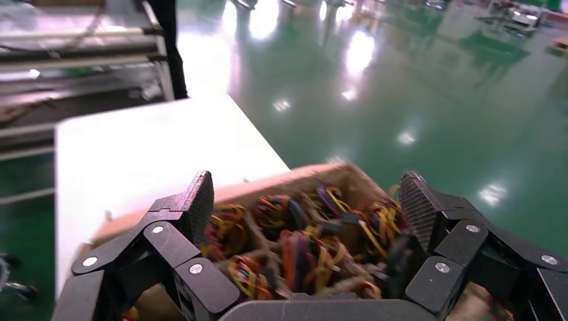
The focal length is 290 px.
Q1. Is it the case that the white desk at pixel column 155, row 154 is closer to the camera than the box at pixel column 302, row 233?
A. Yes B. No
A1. B. No

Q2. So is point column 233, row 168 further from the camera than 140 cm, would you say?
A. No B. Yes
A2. A. No

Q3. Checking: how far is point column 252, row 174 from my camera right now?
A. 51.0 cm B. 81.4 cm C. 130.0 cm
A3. B. 81.4 cm

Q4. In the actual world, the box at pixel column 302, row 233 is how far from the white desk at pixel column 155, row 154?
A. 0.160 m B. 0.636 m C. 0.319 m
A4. B. 0.636 m

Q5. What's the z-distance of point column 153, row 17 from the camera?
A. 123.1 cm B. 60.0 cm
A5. A. 123.1 cm

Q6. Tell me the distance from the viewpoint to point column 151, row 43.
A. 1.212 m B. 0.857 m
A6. A. 1.212 m

